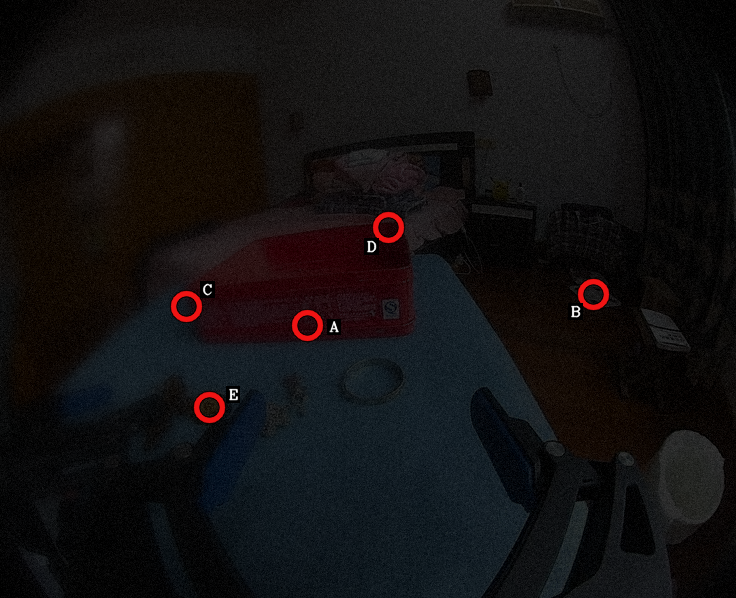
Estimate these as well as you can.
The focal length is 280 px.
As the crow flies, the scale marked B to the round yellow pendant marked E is 187.0 centimetres.
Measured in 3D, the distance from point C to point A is 27.4 centimetres.
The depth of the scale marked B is 130.6 centimetres.
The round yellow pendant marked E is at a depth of 18.7 centimetres.
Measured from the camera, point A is 26.4 centimetres away.
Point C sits 39.6 centimetres from the camera.
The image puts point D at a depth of 42.9 centimetres.
